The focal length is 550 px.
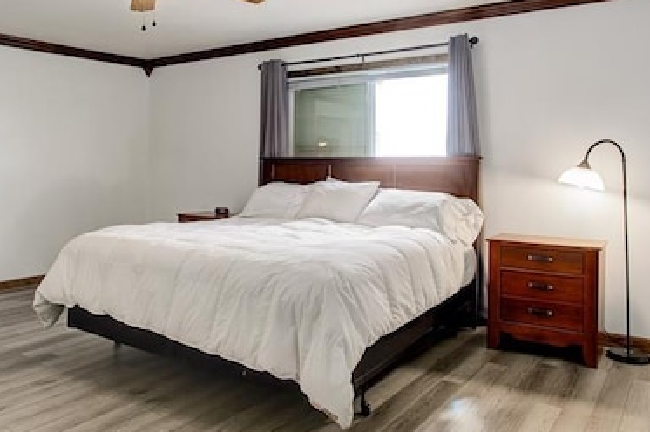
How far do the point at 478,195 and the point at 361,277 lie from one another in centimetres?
190

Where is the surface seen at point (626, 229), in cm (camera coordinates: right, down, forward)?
(188, 7, 350)

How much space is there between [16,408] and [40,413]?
0.15 m

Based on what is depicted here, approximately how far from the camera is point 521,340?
12.0 feet

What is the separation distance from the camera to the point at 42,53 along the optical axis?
526cm

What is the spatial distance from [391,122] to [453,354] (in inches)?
77.9

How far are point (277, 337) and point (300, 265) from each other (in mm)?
327

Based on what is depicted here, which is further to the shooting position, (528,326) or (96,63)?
(96,63)

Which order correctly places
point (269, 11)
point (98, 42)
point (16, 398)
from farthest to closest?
point (98, 42)
point (269, 11)
point (16, 398)

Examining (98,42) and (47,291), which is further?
(98,42)

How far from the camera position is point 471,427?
2613 mm

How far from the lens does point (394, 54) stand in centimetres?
451

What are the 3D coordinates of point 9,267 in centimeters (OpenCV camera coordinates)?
(-301, 48, 524)

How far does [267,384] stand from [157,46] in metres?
4.07

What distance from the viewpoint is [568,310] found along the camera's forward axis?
339 centimetres

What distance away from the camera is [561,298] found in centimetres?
340

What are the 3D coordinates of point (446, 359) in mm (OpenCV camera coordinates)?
(745, 867, 3499)

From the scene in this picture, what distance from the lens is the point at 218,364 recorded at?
107 inches

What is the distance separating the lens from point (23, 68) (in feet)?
16.8

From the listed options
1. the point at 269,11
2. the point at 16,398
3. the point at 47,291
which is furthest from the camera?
the point at 269,11

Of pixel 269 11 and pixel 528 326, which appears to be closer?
pixel 528 326

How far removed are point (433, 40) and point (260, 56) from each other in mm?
1842

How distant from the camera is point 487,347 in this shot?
12.2 ft
